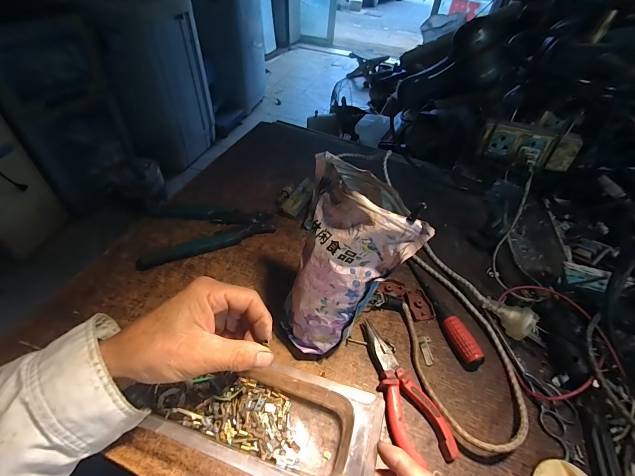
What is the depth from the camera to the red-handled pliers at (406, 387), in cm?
32.4
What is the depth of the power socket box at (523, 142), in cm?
48.0
